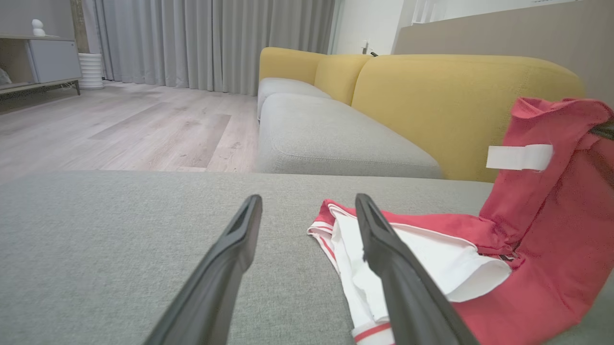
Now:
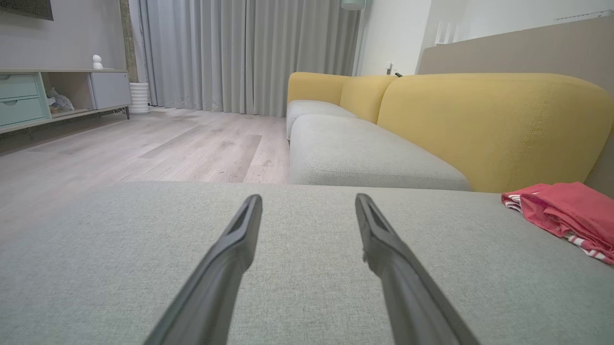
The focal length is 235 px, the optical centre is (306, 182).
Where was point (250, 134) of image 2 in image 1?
[218, 113]
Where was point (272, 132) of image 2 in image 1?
[242, 112]
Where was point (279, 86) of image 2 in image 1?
[251, 62]
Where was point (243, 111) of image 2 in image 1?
[211, 88]
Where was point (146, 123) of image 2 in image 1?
[99, 100]
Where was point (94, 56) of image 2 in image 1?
[34, 21]
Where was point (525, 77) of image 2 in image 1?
[503, 59]
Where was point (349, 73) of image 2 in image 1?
[324, 50]
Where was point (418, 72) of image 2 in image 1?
[394, 51]
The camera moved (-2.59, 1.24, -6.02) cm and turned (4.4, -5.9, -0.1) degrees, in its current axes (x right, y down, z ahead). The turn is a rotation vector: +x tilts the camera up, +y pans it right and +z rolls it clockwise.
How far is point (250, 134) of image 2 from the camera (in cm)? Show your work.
Same point in image 1: (218, 113)
Lens distortion: small
Corrected for the turn = (218, 113) rotated by (-4.4, 5.9, 0.1) degrees = (246, 134)
Parallax in x = 246 - 250 = -4 px, too small to triangulate
Depth by eye: about 238.2 cm
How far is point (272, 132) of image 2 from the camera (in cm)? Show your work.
Same point in image 1: (242, 112)
Lens distortion: small
Corrected for the turn = (242, 112) rotated by (-4.4, 5.9, 0.1) degrees = (268, 132)
Parallax in x = 268 - 272 = -4 px, too small to triangulate
Depth by eye: about 252.6 cm
